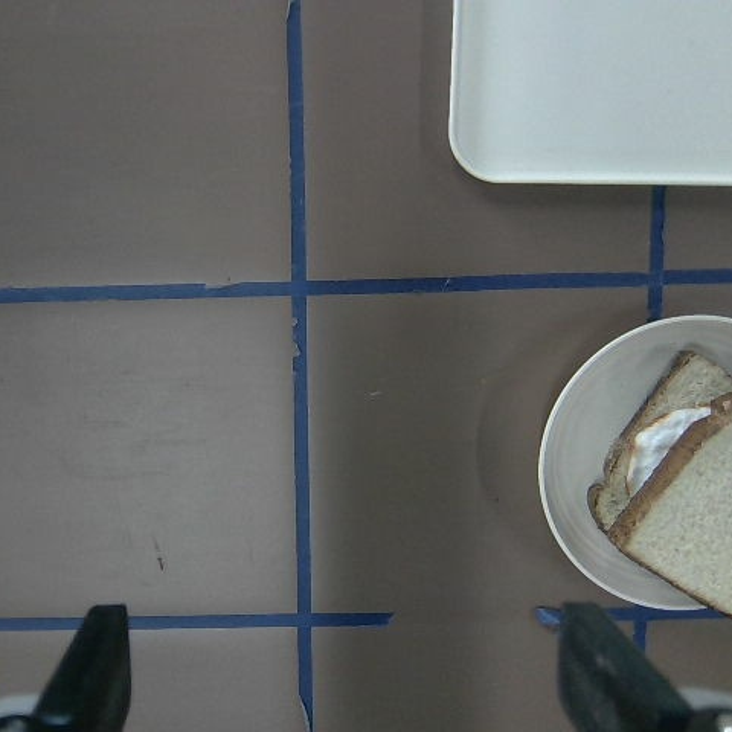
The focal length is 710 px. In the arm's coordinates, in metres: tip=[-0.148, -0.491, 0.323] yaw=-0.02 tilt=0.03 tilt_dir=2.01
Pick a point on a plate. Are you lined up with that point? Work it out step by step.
Plate: at (609, 388)
Going straight down, the gripper lands at: (311, 410)
Gap right in the picture ~ 0.203 m
Gap up in the picture ~ 0.012 m
Picture right, in the arm's axes = (cos(yaw), sin(yaw)) = (cos(-0.02), sin(-0.02)) = (1.000, -0.020)
Picture up, in the arm's axes = (-sin(yaw), cos(yaw)) = (0.020, 1.000)
Move = gap right * picture right + gap up * picture up = 0.203 * (1.000, -0.020) + 0.012 * (0.020, 1.000) = (0.203, 0.008) m
Target = tip + move = (-0.148, -0.491) + (0.203, 0.008) = (0.055, -0.483) m
Distance to move = sqrt(0.203**2 + 0.008**2) = 0.203 m
Lined up (within 0.02 m)? 0.203 >= 0.02, so no
